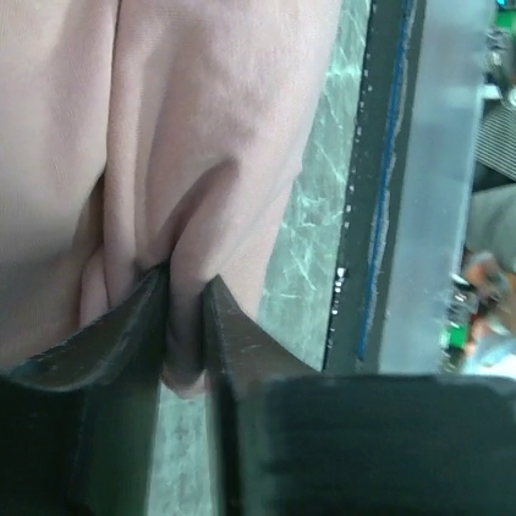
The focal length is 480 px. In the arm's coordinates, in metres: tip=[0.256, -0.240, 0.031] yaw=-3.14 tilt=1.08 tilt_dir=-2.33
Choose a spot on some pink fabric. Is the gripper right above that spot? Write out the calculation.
Pink fabric: pixel (55, 111)
Going straight down, the gripper lands at: (133, 269)
Gap right in the image ≈ -0.029 m
Gap up in the image ≈ 0.051 m
Image right, in the arm's axes = (cos(yaw), sin(yaw)) = (cos(-3.14), sin(-3.14)) = (-1.000, -0.002)
Image up, in the arm's axes = (-sin(yaw), cos(yaw)) = (0.002, -1.000)
Move = gap right · image right + gap up · image up = -0.029 · (-1.000, -0.002) + 0.051 · (0.002, -1.000) = (0.029, -0.051) m
New position = tip + move = (0.256, -0.240) + (0.029, -0.051) = (0.285, -0.291) m
Distance to move = √(0.029² + (-0.051)²) = 0.059 m
Lined up (within 0.02 m)? 0.059 ≥ 0.02, so no
